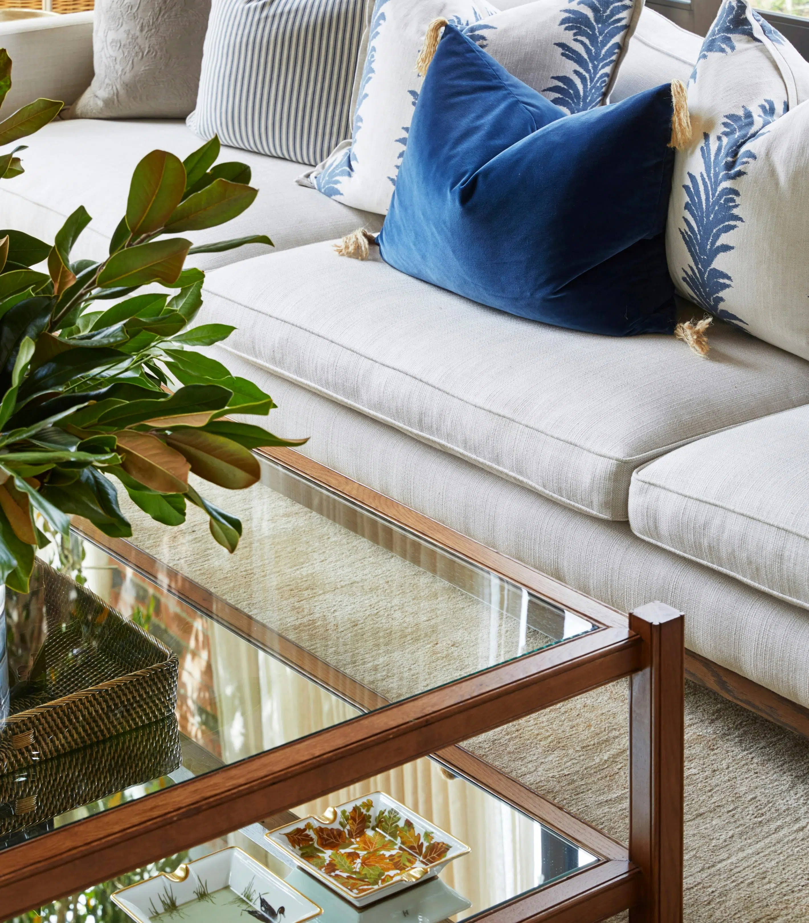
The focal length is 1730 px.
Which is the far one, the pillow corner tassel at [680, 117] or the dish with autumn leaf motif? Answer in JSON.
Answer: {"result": "pillow corner tassel"}
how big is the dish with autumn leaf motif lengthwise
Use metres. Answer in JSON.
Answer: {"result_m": 0.24}
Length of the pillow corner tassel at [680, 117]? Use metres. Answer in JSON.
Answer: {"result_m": 0.11}
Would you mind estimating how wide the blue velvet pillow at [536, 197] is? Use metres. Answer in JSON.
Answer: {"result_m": 0.49}
